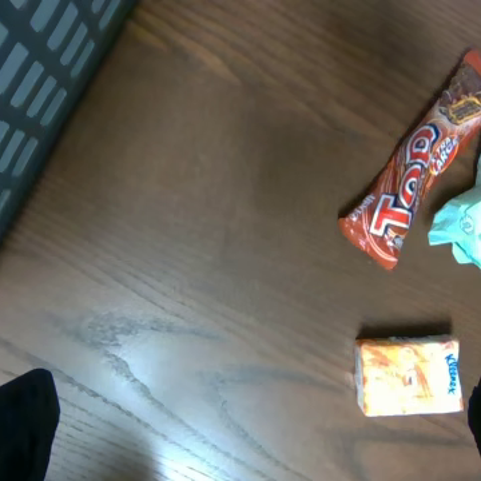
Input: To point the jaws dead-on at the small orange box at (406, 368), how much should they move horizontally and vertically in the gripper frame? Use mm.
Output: The gripper should go 103 millimeters to the right and 144 millimeters down.
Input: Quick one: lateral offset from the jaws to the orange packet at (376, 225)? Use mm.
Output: Best guess: 82 millimeters to the right.
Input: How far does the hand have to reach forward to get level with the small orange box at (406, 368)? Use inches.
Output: Around 6.6 inches to go.
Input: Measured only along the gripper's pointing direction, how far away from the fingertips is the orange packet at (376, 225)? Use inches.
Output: I'd say 8.5 inches.
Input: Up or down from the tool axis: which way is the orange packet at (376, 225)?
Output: In the gripper's own frame, pointing straight at the orange packet at (376, 225) requires the gripper to move down.
